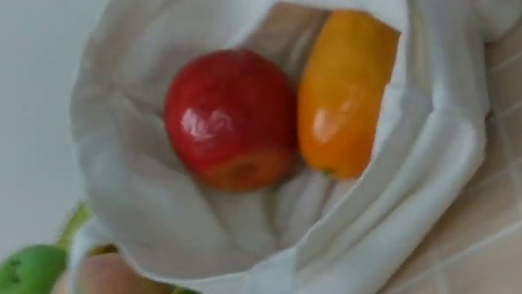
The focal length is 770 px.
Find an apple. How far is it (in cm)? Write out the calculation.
Pixel: (231, 103)
Endpoints: (230, 49), (230, 190)
Apparent size = 190 - 49 = 141 px
True size ~ 8.0 cm
Depth = focal length * true size / apparent size = 770 * 8.0 / 141 = 43.7 cm
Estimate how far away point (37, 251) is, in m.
0.585
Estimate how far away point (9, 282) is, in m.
0.576
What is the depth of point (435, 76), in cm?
32.0
